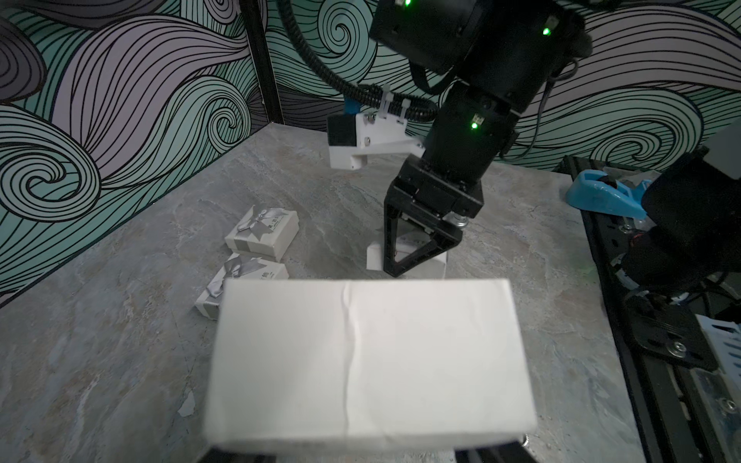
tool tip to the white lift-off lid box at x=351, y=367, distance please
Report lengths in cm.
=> approx 4.1 cm
